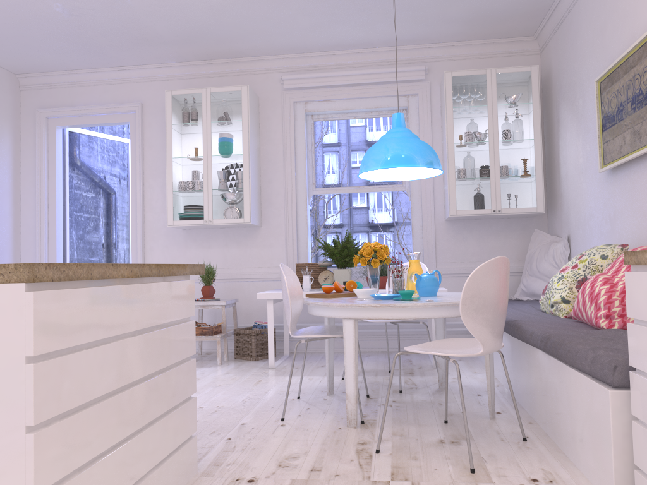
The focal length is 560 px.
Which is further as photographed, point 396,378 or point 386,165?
point 396,378

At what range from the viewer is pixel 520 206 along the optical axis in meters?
4.90

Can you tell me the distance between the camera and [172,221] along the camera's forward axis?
529cm

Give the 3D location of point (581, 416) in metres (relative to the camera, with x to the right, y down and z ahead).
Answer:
(0.98, 0.66, 2.14)

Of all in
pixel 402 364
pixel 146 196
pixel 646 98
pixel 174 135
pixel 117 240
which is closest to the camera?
pixel 646 98

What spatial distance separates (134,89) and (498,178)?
12.3 ft

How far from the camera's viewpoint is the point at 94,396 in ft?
4.97

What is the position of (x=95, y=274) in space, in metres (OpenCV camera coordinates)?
(-0.63, 0.09, 1.54)

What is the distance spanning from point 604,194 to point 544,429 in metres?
1.88

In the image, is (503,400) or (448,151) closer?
(503,400)

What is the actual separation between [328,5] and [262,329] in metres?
2.82

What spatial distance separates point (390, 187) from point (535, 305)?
1.90 meters

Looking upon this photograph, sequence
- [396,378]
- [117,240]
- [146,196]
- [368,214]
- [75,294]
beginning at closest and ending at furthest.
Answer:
1. [75,294]
2. [396,378]
3. [146,196]
4. [117,240]
5. [368,214]

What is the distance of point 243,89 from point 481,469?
407 centimetres

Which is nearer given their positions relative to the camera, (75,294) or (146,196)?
(75,294)

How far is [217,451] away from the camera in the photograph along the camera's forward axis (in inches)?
99.3

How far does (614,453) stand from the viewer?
1.84m

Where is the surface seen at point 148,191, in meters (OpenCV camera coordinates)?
(-1.80, -0.52, 5.75)

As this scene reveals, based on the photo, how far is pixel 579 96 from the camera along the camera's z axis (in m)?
4.26

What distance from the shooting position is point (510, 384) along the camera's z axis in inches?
101

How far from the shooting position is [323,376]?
13.8 ft

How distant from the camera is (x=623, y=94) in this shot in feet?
10.8

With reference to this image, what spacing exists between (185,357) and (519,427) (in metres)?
1.69
